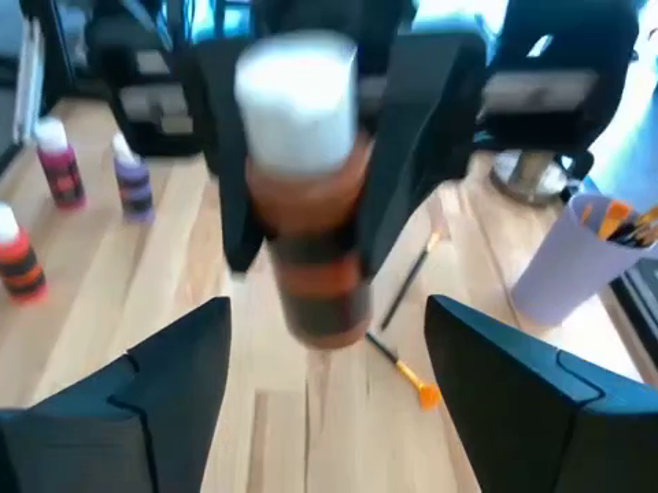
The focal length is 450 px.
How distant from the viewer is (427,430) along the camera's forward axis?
38.7cm

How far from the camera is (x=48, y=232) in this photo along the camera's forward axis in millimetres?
452

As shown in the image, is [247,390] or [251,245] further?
[247,390]

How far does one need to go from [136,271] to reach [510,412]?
1.404 ft

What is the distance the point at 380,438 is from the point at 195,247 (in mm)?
266

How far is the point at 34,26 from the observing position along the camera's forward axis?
53.1 centimetres

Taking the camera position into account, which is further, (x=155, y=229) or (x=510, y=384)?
(x=155, y=229)

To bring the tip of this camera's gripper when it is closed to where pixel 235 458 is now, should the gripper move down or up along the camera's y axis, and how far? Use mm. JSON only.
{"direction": "down", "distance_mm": 147}

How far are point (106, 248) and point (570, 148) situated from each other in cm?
43.1

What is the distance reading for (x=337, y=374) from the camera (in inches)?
16.02

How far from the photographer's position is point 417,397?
0.41m

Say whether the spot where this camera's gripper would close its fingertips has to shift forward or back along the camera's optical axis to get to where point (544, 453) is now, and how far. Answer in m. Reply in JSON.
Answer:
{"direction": "back", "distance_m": 0.043}

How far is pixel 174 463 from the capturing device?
2.69 inches

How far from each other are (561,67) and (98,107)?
63.6cm

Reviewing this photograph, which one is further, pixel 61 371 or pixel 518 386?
pixel 61 371

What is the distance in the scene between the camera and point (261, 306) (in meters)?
0.44

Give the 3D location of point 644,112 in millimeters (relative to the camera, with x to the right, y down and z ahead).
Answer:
(2032, -862, 2994)

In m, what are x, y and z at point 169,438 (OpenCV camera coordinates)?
(-0.024, 0.029, 0.066)

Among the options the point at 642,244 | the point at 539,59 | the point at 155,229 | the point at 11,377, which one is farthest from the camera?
the point at 155,229

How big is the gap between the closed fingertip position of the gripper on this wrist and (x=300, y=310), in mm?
33

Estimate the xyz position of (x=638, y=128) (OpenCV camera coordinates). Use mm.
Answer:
(1877, -722, 2826)

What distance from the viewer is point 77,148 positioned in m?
0.55

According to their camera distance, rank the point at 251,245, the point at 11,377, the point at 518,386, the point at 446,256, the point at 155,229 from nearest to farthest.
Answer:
the point at 518,386
the point at 251,245
the point at 11,377
the point at 155,229
the point at 446,256

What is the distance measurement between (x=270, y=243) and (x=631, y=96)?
3789mm

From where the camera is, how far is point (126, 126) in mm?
182

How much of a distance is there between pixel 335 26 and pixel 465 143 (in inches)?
2.41

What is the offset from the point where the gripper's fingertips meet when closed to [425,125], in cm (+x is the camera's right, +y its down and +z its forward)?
(2.5, -5.1, 1.7)
